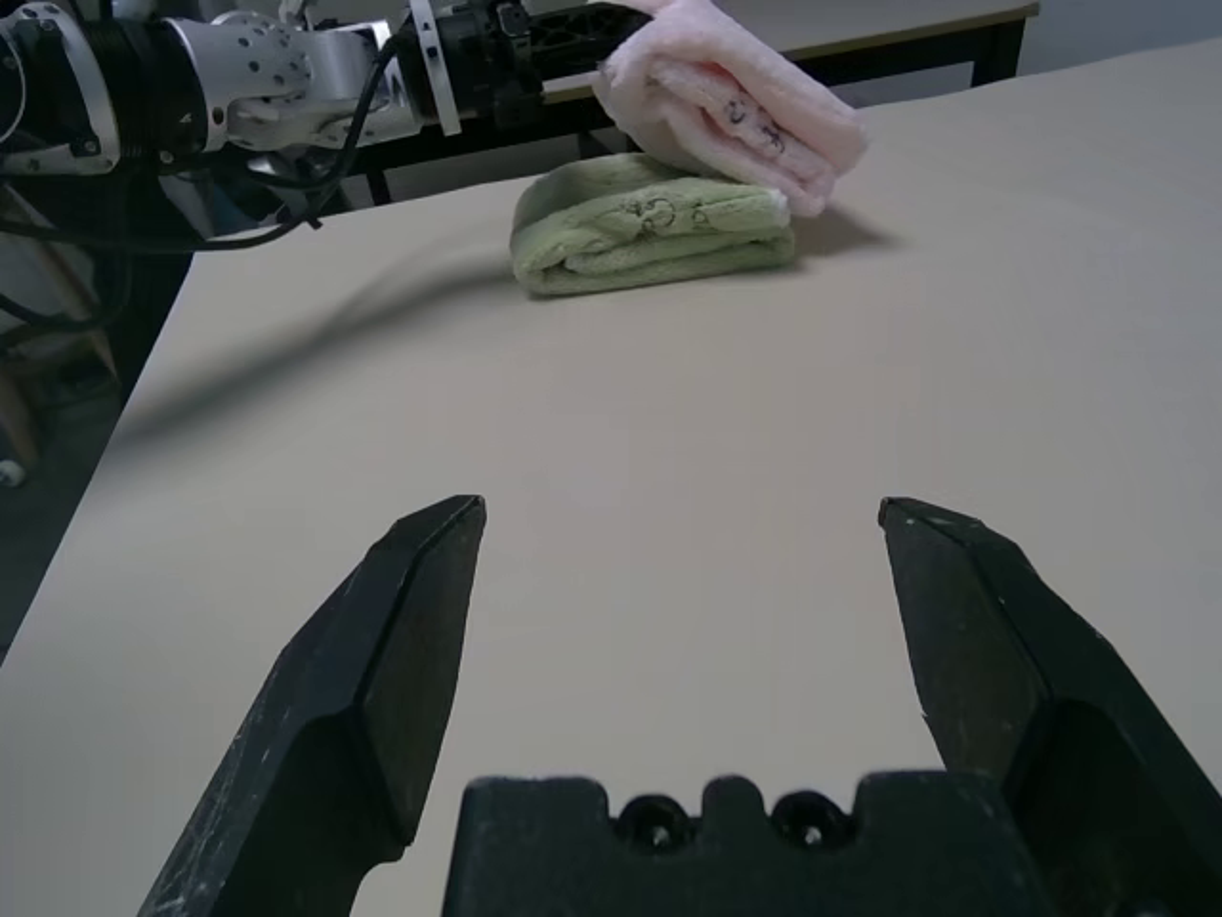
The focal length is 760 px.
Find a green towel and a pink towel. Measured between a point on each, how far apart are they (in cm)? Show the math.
Green towel: at (613, 220), depth ≈ 44.9 cm
Pink towel: at (694, 86), depth ≈ 42.9 cm
Offset in the image plane ≈ 8.4 cm
Depth offset = 44.9 - 42.9 = 2.0 cm
Straight-line distance = sqrt(offset in the image plane^2 + depth offset^2) = sqrt(8.4^2 + 2.0^2) = 8.6 cm
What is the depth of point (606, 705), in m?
0.233
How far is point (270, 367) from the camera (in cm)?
44.1
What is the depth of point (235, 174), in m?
0.415
